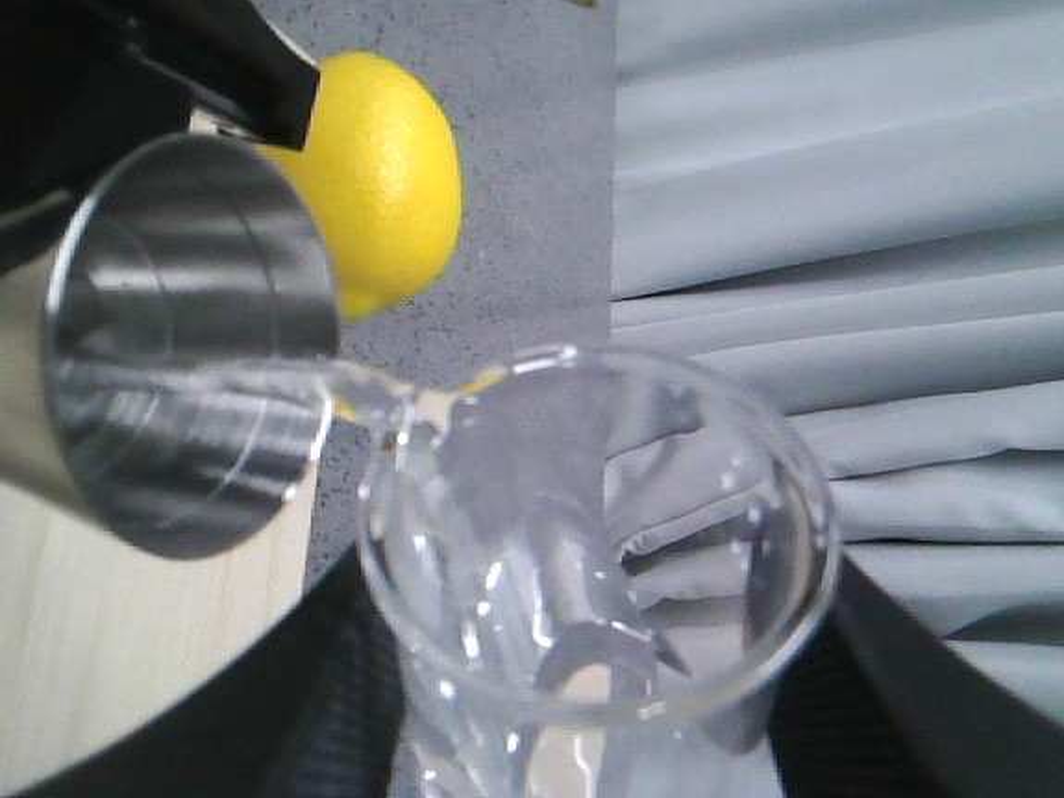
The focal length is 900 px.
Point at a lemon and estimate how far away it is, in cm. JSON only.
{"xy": [380, 178], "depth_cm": 27.2}
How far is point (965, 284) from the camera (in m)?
0.570
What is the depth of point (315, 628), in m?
0.086
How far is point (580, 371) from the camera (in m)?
0.109
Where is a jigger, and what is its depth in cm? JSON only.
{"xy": [187, 374], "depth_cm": 11.2}
